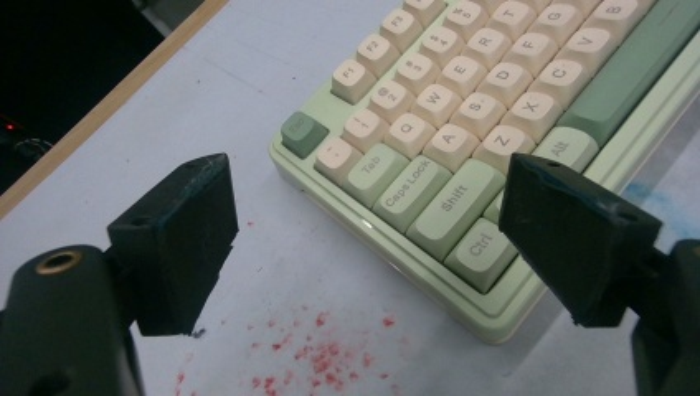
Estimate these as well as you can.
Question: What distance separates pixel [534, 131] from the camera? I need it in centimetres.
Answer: About 13.8 centimetres.

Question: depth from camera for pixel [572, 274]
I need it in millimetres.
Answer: It's about 77 millimetres away.

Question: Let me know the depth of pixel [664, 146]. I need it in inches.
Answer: About 5.6 inches from the camera.

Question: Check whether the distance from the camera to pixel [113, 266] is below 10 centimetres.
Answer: yes

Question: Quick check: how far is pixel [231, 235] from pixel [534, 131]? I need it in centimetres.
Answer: Roughly 11.7 centimetres in a straight line.

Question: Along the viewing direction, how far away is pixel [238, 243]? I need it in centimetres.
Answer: Pixel [238, 243] sits about 20.6 centimetres away.

